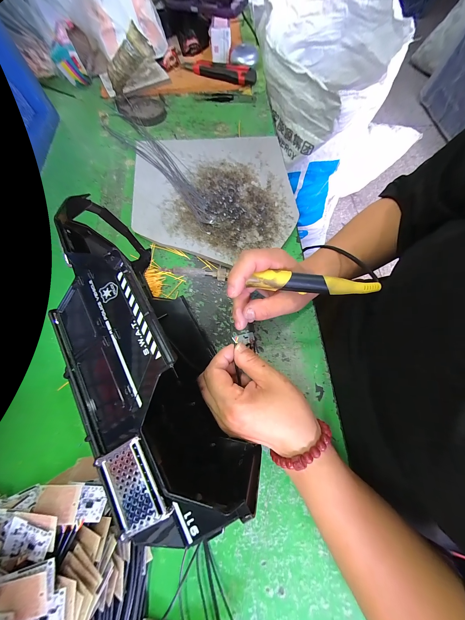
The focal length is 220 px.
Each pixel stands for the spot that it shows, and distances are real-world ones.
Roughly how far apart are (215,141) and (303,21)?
0.504 metres

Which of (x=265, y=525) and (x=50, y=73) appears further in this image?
(x=50, y=73)

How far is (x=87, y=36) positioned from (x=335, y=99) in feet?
1.768

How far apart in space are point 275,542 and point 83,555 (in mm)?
165

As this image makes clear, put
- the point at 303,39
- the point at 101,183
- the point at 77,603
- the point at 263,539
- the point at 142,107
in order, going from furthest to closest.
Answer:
the point at 303,39 → the point at 142,107 → the point at 101,183 → the point at 263,539 → the point at 77,603

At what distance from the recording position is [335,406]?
25.2 centimetres

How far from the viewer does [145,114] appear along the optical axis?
1.408 feet

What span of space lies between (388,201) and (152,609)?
19.66 inches

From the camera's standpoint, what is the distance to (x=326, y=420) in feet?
0.806

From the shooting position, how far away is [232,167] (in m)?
0.370

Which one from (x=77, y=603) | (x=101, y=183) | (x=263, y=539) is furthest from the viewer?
(x=101, y=183)

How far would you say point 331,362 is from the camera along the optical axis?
296 millimetres

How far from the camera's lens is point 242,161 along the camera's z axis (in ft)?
1.236

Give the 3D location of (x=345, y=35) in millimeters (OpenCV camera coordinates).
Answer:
(293, -712, 558)

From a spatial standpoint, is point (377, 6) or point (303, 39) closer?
point (377, 6)

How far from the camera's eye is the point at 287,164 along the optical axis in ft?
1.859

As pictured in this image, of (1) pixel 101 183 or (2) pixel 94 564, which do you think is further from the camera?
(1) pixel 101 183

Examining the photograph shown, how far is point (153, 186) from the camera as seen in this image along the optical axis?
1.152ft

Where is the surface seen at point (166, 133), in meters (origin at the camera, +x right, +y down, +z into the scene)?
(-0.129, -0.342, 0.418)

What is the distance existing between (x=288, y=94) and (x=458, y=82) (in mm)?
1881

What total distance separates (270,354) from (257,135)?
406mm

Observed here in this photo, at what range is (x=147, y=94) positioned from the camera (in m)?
0.457

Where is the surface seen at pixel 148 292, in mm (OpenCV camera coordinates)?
(-111, -23, 282)
